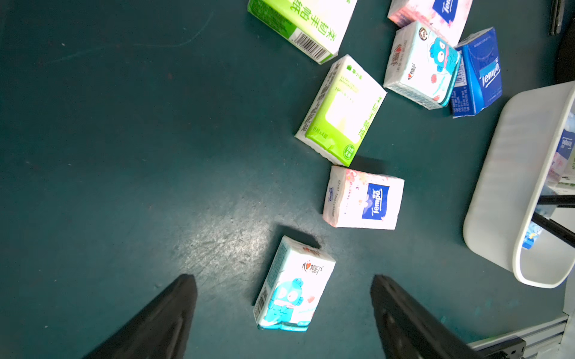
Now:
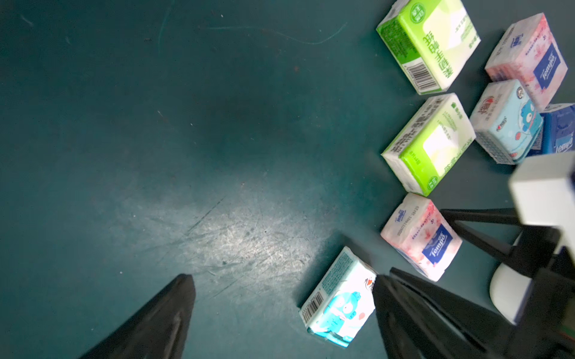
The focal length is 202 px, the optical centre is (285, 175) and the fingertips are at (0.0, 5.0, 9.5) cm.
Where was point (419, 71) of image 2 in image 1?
[305, 42]
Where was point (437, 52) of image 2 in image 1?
[311, 18]
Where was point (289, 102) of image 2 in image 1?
[173, 112]
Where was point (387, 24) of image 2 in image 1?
[252, 3]
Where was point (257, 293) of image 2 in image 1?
[203, 305]
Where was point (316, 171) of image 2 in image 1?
[229, 172]
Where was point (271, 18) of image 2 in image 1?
[122, 30]
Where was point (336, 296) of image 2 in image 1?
[276, 287]
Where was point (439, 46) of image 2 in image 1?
[311, 11]
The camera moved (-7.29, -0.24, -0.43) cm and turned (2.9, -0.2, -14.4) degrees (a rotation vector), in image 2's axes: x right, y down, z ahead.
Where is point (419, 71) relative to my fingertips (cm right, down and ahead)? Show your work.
Same point in image 1: (305, 42)
Lens distortion: small
With the camera's turn undone = (305, 42) rotated by (-2.9, 0.2, 14.4) degrees = (335, 65)
Shift in x = 335 - 419 = -84 px
Pixels from centre = 335 - 285 = 50 px
Depth = (focal length * move right - pixels from centre * move ahead) / shift = (202 * (-7.29) - 50 * (-0.43)) / (-84) = (-1472.58 - (-21.5)) / (-84) = -1451.08 / (-84) = 17.3 cm
Right of the camera: about 11.6 cm
Down from the camera: about -8.3 cm
Offset = (right, down, depth) - fingertips = (11.6, -8.3, 17.3) - (0.0, 5.0, 9.5) = (11.6, -13.3, 7.8) cm
Is that point where the fingertips would close? no
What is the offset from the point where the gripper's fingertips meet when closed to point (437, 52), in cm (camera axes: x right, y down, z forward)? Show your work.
Same point in image 1: (311, 18)
Lens distortion: small
With the camera's turn undone = (311, 18) rotated by (-2.9, 0.2, 14.4) degrees = (346, 44)
Shift in x = 346 - 437 = -91 px
Pixels from centre = 346 - 285 = 61 px
Depth = (focal length * move right - pixels from centre * move ahead) / shift = (202 * (-7.29) - 61 * (-0.43)) / (-91) = (-1472.58 - (-26.23)) / (-91) = -1446.35 / (-91) = 15.9 cm
Right of the camera: about 12.1 cm
Down from the camera: about -9.1 cm
Offset = (right, down, depth) - fingertips = (12.1, -9.1, 15.9) - (0.0, 5.0, 9.5) = (12.1, -14.1, 6.4) cm
Is that point where the fingertips would close? no
